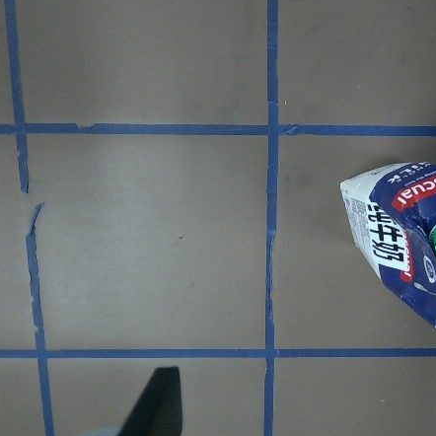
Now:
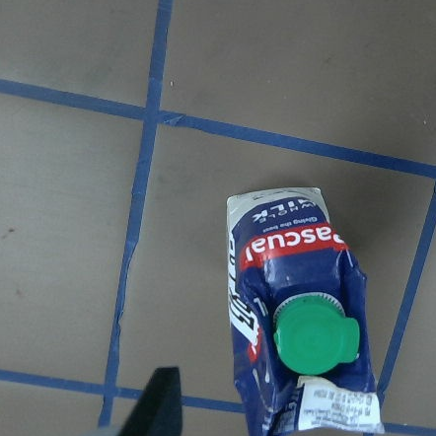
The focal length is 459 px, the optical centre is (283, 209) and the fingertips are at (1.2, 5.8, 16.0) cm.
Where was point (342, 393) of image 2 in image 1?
out of view
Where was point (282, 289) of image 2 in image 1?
[432, 218]
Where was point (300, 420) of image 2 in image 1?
out of view
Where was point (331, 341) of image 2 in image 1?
out of view
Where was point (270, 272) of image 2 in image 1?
[420, 209]
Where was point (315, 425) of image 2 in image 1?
out of view
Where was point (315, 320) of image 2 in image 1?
out of view
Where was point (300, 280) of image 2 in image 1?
out of view
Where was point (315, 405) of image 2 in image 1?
out of view
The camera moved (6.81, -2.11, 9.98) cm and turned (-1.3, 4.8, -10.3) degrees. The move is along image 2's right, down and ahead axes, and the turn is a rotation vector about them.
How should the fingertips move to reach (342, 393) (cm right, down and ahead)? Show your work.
In image 1: out of view, so can't triangulate
Depth by eye ≈ 19.1 cm
Right of the camera = (x - centre x) × depth / focal length = (342 - 283) × 19.1 / 459 = 2.5 cm
Down from the camera = (y - centre y) × depth / focal length = (393 - 209) × 19.1 / 459 = 7.7 cm
Offset = (right, down, depth) - fingertips = (2.5, 7.7, 19.1) - (1.2, 5.8, 16.0) = (1.3, 1.9, 3.1) cm
Between the fingers? no
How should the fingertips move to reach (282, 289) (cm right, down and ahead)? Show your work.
In image 1: (432, 218)
Lens distortion: small
With the camera's turn undone = (432, 218) rotated by (1.3, -4.8, 10.3) degrees = (388, 230)
Parallax in x = 388 - 282 = 106 px
Pixels from centre = 388 - 283 = 105 px
Depth = (focal length × move right - pixels from centre × move ahead) / parallax = (459 × 6.81 - 105 × 9.98) / 106 = (3125.79 - 1047.9) / 106 = 2077.89 / 106 = 19.6 cm
Right of the camera = (x - centre x) × depth / focal length = (282 - 283) × 19.6 / 459 = 0.0 cm
Down from the camera = (y - centre y) × depth / focal length = (289 - 209) × 19.6 / 459 = 3.4 cm
Offset = (right, down, depth) - fingertips = (0.0, 3.4, 19.6) - (1.2, 5.8, 16.0) = (-1.2, -2.4, 3.6) cm
Between the fingers? no
